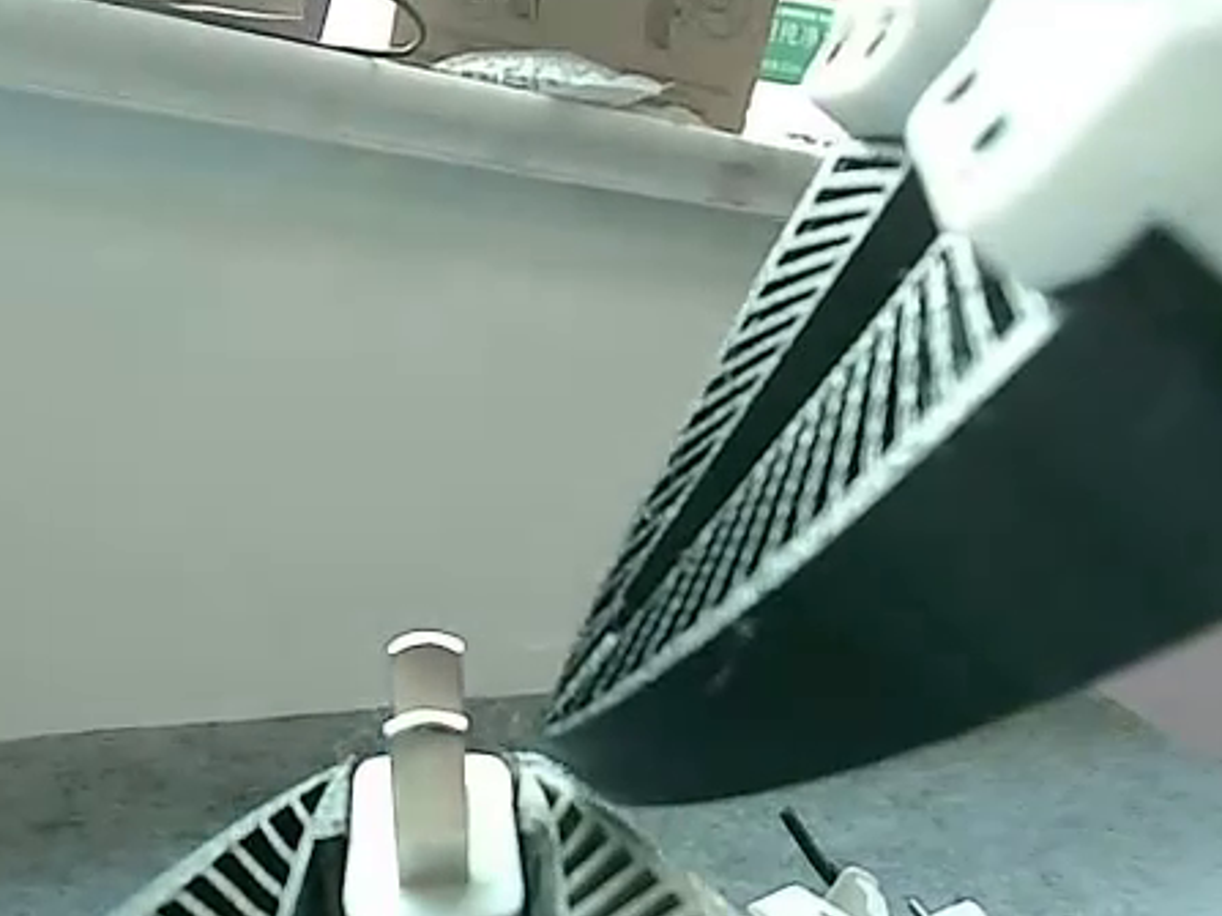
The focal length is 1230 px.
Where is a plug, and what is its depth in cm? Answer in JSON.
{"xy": [430, 870], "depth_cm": 10.8}
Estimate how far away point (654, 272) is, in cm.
56.1
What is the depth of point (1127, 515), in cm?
6.7
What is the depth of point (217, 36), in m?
0.40
